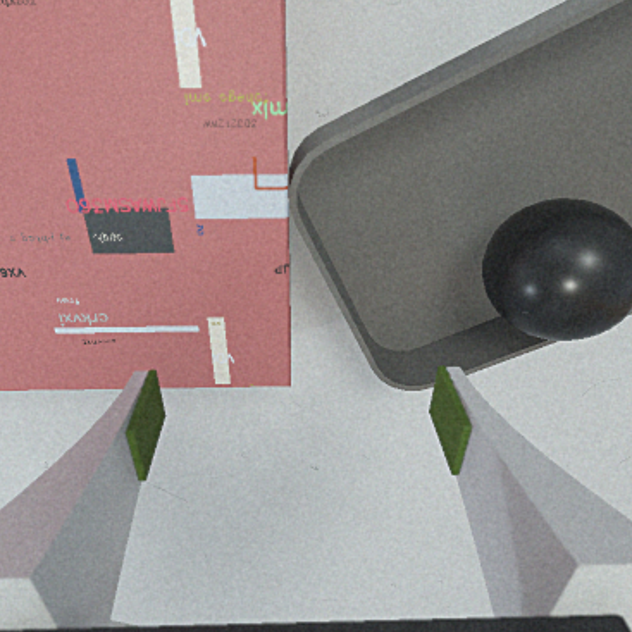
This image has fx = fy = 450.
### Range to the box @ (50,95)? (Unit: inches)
Around 4.0 inches.

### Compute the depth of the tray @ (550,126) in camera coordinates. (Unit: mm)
Around 137 millimeters.

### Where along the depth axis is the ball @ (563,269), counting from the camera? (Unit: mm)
Around 120 millimeters.

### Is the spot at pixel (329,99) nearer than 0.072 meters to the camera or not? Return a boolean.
False

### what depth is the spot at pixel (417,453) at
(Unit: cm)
Around 21.5 centimeters.

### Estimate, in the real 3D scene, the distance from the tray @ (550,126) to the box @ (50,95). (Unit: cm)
Around 13.9 centimeters.

